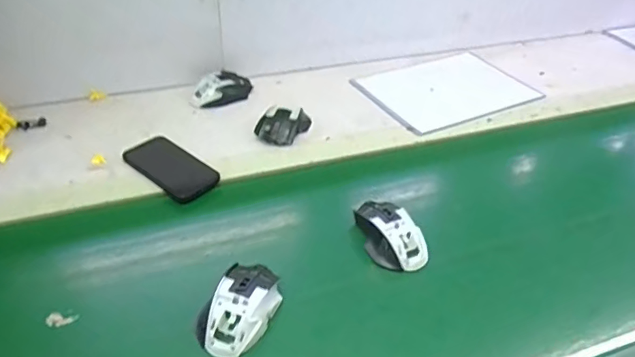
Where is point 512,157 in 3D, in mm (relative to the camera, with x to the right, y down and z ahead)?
(342, -36, 884)

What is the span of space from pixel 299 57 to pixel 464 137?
32.2 cm

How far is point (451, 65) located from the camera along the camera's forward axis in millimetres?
1003

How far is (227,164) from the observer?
0.734 m

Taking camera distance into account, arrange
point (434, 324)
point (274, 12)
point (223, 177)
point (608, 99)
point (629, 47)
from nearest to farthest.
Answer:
point (434, 324), point (223, 177), point (274, 12), point (608, 99), point (629, 47)

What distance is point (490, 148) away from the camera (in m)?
0.868

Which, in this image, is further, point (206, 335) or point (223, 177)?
point (223, 177)

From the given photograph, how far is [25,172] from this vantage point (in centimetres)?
69.4

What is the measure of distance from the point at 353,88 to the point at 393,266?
409mm

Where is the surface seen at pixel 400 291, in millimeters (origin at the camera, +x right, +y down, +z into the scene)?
(99, 134, 601)

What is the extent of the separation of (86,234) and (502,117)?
67.7 cm

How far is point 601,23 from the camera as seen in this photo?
1.137 m

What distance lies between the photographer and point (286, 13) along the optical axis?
850 mm

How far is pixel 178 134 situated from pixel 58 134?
0.175 metres

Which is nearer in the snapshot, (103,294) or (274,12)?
(103,294)

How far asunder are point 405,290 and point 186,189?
31.9 cm

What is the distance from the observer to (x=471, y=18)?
39.59 inches

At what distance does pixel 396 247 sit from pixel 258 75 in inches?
17.06

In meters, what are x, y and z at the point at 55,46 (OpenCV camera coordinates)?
(-0.428, -0.215, 0.824)

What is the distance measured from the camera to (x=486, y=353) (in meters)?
0.568

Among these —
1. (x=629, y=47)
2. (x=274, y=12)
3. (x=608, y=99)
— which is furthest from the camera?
(x=629, y=47)

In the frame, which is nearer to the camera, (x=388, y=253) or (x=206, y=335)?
(x=206, y=335)

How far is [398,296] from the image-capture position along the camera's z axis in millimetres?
597
